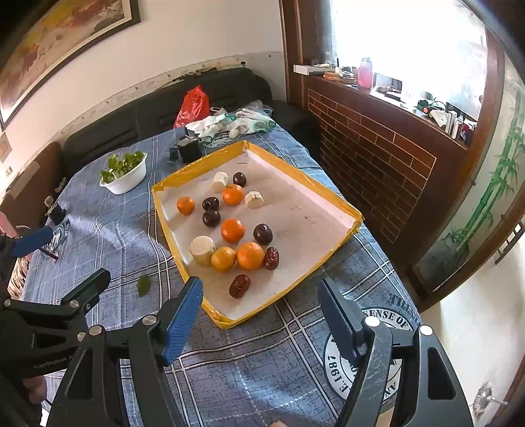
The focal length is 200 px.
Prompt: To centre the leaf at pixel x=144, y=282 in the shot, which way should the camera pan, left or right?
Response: left

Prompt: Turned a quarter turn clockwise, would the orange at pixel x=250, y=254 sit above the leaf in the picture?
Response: no

